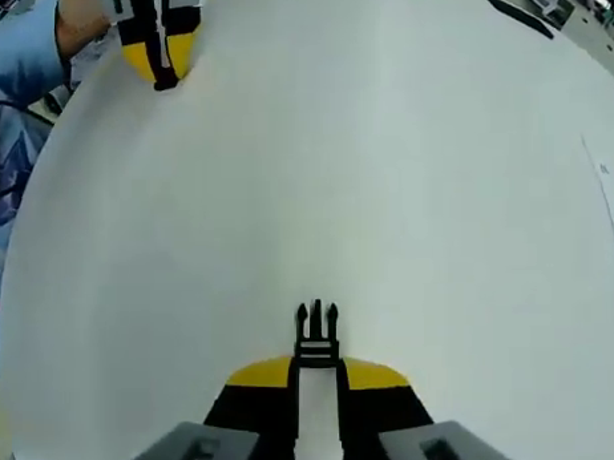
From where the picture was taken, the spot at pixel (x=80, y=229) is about 14.8 cm away.
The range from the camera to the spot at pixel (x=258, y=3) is 24.4 cm.
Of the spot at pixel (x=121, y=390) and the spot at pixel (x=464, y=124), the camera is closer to the spot at pixel (x=121, y=390).
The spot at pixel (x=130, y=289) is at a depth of 13.6 cm.
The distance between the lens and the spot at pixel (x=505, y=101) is 19.3 cm.
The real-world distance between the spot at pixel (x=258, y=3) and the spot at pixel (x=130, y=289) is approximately 32.0 cm.
